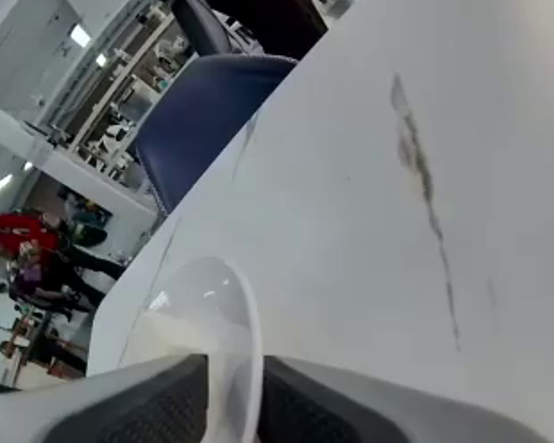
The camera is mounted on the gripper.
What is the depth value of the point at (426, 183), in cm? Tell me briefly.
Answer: Depth: 10.7 cm.
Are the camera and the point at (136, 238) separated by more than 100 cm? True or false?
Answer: True
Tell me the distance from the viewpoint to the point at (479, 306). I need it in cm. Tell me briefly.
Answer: That's 7.3 cm.
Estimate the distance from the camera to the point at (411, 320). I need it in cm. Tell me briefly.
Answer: The camera is 8.5 cm from the point at (411, 320).
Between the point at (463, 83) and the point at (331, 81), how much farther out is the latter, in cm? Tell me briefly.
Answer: By about 8.2 cm.
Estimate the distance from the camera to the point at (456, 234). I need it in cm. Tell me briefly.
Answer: 8.9 cm or so.
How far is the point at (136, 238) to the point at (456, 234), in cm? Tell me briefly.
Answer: Around 293.1 cm, point to point.
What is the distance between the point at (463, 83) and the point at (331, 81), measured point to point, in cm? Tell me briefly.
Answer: About 10.4 cm, straight-line.
